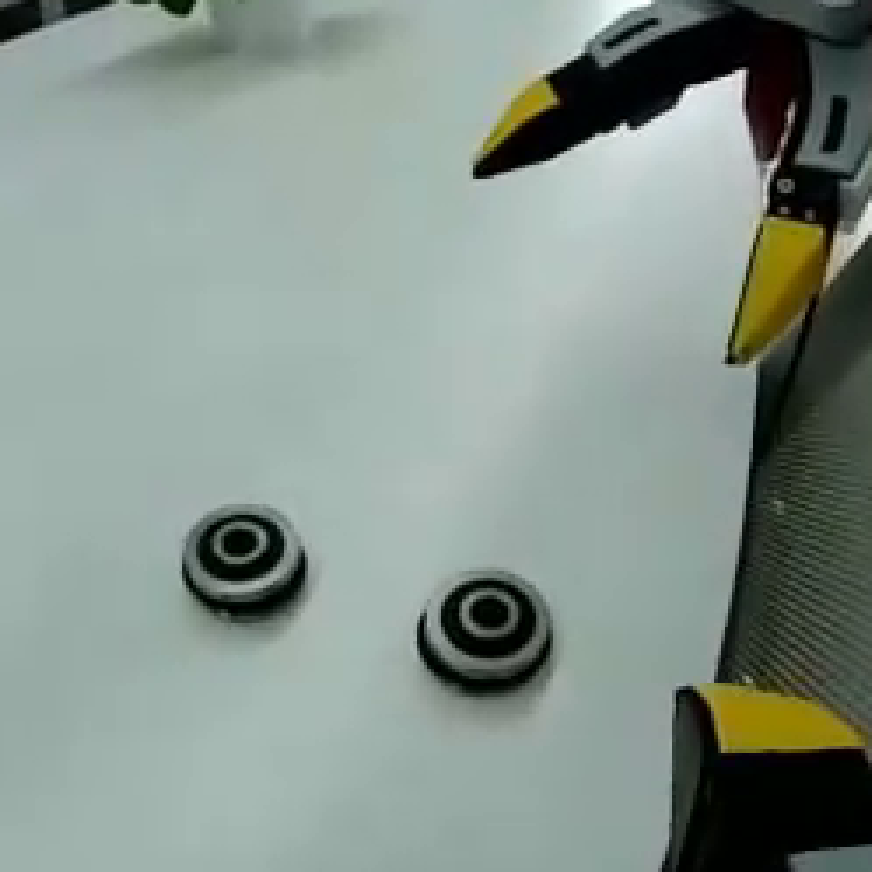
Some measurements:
Operator: To get the small metal wheel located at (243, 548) to the horizontal middle of the wrist-camera image, which way does it need to be moved sideways?
Robot: Right.
Operator: Looking at the gripper camera image, is the small metal wheel wider than 6 cm? True or false?
Robot: False.
